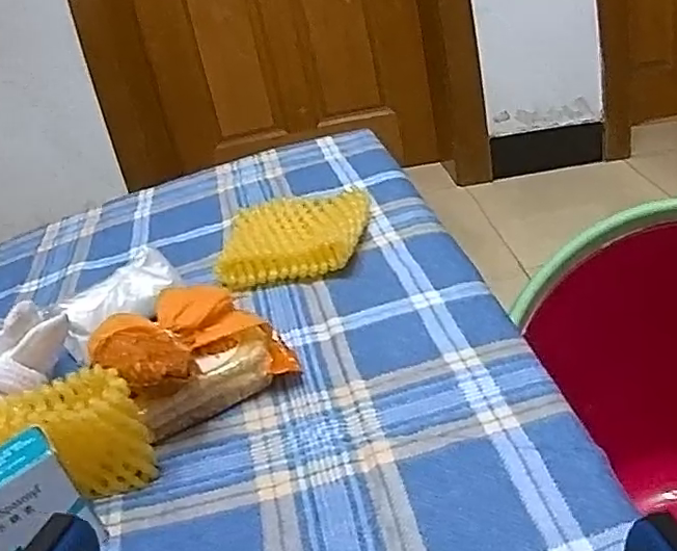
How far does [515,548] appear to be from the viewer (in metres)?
0.174

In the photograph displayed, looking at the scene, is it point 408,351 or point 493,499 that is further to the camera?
point 408,351

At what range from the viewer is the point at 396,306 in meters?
0.297

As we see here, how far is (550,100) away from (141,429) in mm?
1657

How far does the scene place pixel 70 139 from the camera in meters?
1.573

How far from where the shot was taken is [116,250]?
0.430 meters

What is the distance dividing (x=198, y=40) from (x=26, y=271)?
56.77 inches

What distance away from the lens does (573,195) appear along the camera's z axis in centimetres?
158.7

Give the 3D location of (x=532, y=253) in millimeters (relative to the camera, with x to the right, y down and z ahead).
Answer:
(433, -54, 1388)

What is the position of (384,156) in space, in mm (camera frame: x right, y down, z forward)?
(33, -87, 463)

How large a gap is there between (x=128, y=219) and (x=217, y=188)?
74 mm

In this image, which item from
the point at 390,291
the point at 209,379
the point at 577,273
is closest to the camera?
the point at 209,379

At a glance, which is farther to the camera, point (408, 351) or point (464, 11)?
point (464, 11)

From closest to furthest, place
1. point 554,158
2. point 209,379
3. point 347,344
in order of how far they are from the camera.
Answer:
1. point 209,379
2. point 347,344
3. point 554,158

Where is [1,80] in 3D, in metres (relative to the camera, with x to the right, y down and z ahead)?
(-0.885, -0.531, 1.463)

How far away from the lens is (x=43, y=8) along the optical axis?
1.392 m

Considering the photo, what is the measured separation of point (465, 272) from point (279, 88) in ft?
5.237

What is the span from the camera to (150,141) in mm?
1672

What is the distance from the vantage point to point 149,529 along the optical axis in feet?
0.691

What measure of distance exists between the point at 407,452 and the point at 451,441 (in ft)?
0.053

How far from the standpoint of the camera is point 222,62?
1.746 m

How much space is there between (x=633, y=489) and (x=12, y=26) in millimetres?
1652

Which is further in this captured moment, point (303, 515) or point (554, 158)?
point (554, 158)
